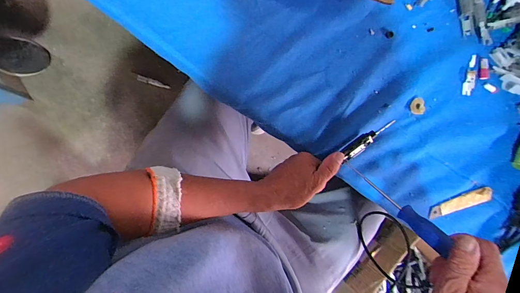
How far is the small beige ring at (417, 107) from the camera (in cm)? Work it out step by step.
Opposite edges: (417, 97), (417, 115)
True span ≈ 2.7 cm
Span in the image = 115 − 97 = 18 px
Focal length ≈ 310 px
Distance = focal length × true span / span in the image = 310 × 2.7 / 18 = 46.5 cm
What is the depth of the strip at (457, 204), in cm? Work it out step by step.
Opposite edges: (429, 212), (493, 191)
True span ≈ 10.7 cm
Span in the image = √((493 − 429)² + (212 − 191)²) = 67 px
Distance = focal length × true span / span in the image = 310 × 10.7 / 67 = 49.5 cm
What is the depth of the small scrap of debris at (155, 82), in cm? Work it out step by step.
Opposite edges: (136, 77), (170, 87)
True span ≈ 11.7 cm
Span in the image = √((170 − 136)² + (87 − 77)²) = 35 px
Distance = focal length × true span / span in the image = 310 × 11.7 / 35 = 103.6 cm
